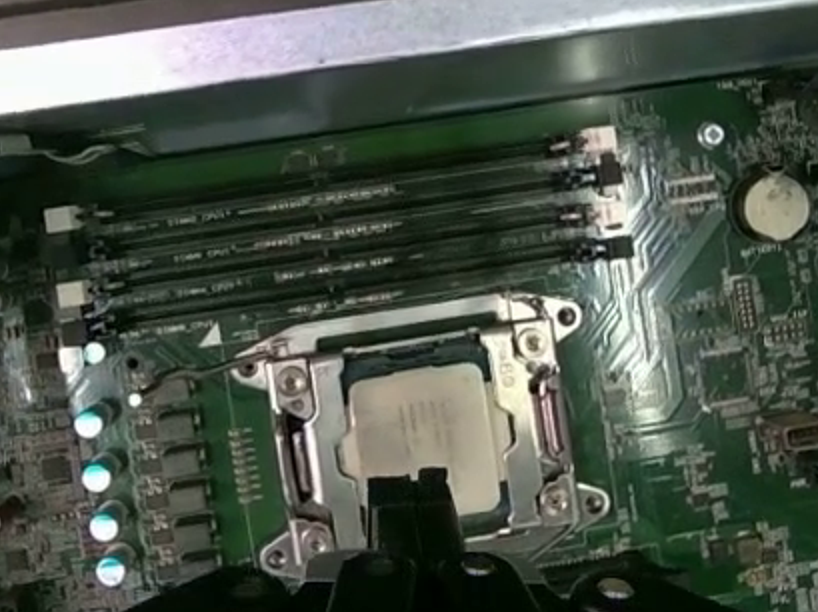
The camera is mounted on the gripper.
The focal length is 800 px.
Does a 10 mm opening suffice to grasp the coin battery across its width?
no
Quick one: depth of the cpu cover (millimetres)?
229 mm
